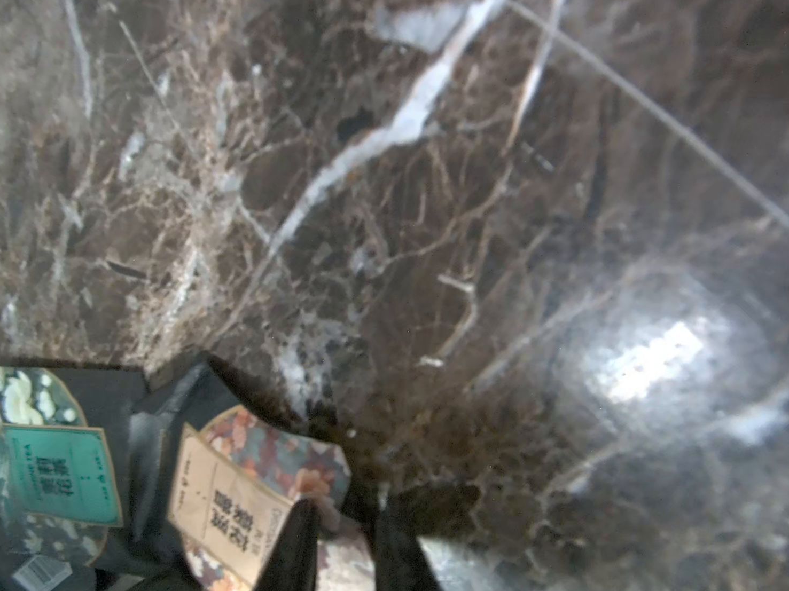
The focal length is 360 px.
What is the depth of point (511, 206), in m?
0.07
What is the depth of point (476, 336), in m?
0.08
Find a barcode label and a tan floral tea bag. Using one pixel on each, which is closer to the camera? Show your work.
Barcode label: pixel (42, 577), depth ≈ 16.2 cm
Tan floral tea bag: pixel (233, 499), depth ≈ 9.8 cm
Compare the depths: 9.8 < 16.2
Answer: tan floral tea bag
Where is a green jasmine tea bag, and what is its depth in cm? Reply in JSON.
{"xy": [59, 473], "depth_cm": 13.2}
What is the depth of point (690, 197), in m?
0.06
